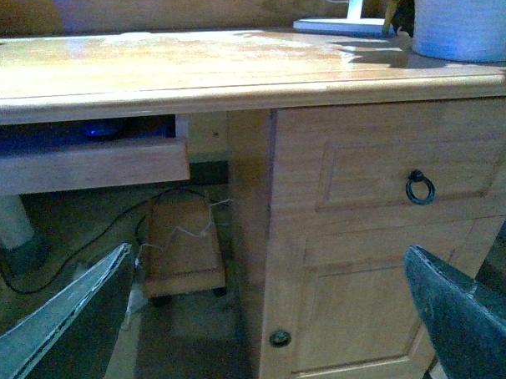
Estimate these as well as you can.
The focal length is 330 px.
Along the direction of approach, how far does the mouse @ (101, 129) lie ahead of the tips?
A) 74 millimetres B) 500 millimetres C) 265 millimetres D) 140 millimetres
C
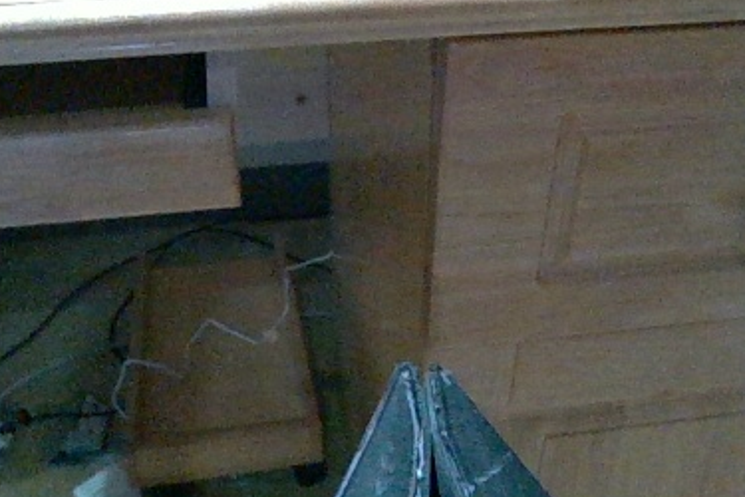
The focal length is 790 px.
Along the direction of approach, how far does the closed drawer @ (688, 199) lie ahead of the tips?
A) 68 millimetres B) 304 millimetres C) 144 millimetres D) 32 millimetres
B
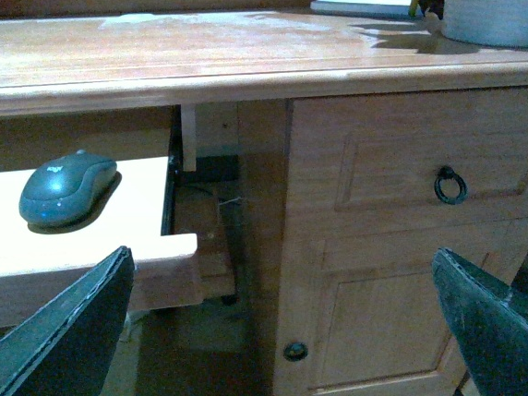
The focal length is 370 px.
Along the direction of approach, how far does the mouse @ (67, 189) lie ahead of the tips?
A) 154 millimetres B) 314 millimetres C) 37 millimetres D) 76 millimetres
A
